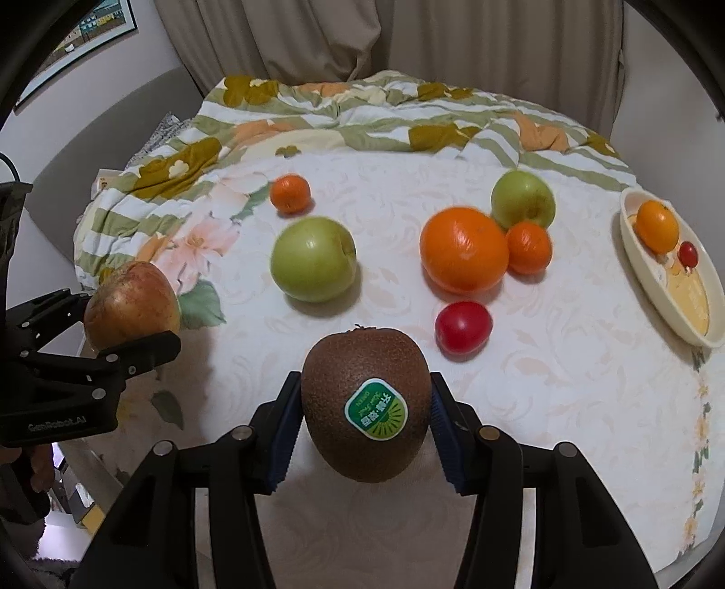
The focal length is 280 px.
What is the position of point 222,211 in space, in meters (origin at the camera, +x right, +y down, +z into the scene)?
(-0.150, -0.105, 0.256)

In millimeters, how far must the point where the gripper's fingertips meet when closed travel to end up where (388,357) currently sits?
42

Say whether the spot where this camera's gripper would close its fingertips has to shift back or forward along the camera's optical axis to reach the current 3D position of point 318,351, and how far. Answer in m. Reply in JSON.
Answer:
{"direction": "back", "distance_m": 0.025}

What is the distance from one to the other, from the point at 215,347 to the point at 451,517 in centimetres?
18.5

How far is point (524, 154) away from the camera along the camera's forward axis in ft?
1.871

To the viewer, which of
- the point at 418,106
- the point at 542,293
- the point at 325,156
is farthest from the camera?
the point at 418,106

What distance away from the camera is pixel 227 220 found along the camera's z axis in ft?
0.809

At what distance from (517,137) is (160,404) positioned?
864 mm

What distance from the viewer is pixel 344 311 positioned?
0.180 m

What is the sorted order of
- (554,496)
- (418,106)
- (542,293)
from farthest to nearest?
(418,106)
(542,293)
(554,496)

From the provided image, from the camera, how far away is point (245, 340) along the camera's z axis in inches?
6.97

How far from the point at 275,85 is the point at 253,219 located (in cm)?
87.6

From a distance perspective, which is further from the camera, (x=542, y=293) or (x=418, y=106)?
(x=418, y=106)

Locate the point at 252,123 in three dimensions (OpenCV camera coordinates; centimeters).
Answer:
(-35.4, -59.3, 68.8)

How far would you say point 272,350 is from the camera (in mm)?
172

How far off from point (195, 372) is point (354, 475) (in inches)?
5.55

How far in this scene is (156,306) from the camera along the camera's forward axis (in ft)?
0.408

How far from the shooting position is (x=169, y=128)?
0.833 meters

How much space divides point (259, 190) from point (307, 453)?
10.11 inches

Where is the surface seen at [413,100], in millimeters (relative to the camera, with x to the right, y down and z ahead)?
(178, -742, 768)

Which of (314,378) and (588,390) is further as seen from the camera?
(588,390)

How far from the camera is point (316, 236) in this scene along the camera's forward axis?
15.1cm

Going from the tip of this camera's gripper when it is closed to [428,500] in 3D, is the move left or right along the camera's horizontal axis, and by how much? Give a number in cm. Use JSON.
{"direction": "right", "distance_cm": 3.3}

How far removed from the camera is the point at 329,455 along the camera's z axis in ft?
0.305

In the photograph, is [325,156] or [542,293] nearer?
[542,293]

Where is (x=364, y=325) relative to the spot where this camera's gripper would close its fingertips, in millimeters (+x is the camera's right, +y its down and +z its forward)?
(0, -27, 41)

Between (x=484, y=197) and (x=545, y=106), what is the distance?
4.258ft
